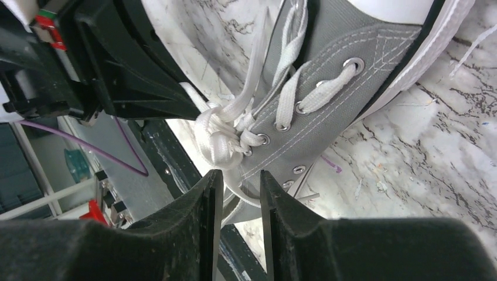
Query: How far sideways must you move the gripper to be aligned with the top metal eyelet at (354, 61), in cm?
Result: right by 5.3 centimetres
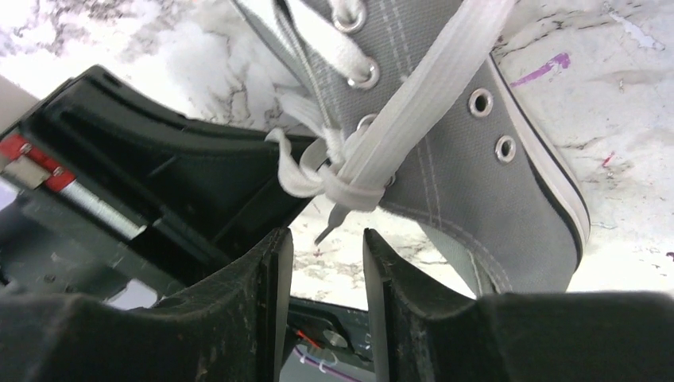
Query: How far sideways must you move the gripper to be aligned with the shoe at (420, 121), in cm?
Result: right by 2.7 centimetres
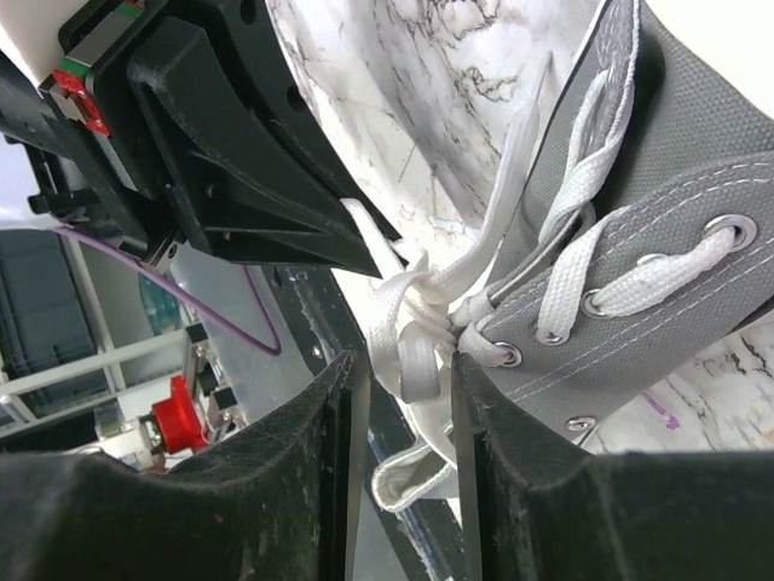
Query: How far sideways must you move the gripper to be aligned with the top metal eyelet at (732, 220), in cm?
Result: right by 6.4 centimetres
